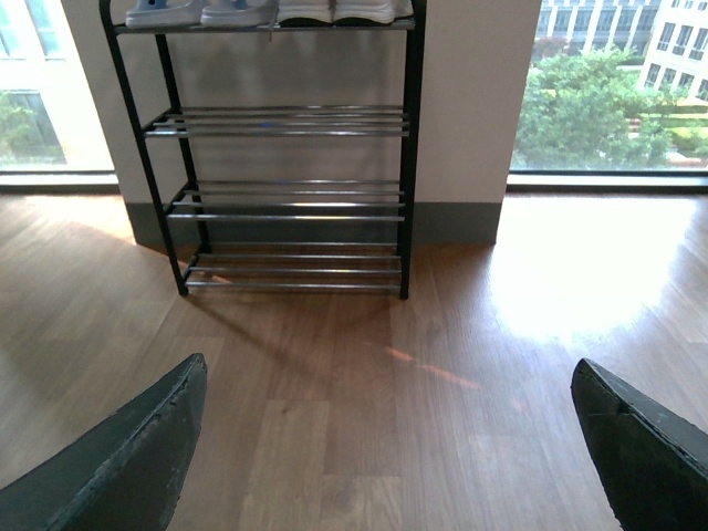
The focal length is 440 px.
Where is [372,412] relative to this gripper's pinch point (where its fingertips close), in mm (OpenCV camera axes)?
(21, 210, 623)

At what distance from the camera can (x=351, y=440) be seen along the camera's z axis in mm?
680

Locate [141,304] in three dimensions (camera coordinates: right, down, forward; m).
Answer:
(-0.467, 0.074, 0.960)

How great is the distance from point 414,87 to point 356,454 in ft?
1.95

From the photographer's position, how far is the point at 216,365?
2.657ft

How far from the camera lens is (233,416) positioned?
720 mm

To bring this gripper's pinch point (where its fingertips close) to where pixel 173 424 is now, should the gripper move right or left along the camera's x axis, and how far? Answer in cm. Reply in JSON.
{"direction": "left", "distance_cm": 4.2}

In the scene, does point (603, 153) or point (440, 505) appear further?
point (603, 153)

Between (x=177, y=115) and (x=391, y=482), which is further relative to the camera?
(x=177, y=115)

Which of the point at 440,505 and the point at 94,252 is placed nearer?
the point at 440,505

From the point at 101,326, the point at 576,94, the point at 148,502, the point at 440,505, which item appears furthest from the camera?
the point at 576,94

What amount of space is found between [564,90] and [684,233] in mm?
513

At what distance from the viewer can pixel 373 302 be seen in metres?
0.96

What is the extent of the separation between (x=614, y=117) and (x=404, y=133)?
33.99 inches

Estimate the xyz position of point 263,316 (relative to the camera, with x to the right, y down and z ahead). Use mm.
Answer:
(-189, 96, 921)

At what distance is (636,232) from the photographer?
1.19 meters

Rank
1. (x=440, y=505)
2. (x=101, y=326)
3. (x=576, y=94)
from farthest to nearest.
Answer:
(x=576, y=94) > (x=101, y=326) > (x=440, y=505)

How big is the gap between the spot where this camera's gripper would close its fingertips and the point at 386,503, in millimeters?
582

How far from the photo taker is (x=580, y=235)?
1.19 metres

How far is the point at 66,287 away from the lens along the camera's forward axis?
3.351ft

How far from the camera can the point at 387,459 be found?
653mm

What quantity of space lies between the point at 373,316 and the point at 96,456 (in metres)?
0.86

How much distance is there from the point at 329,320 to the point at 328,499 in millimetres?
375

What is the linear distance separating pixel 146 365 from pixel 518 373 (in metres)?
0.68

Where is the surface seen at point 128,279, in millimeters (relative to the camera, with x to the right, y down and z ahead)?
(-536, 20, 1042)

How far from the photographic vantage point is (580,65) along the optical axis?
3.981 feet

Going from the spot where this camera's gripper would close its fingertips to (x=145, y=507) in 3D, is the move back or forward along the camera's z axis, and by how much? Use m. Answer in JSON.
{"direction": "back", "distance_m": 0.025}
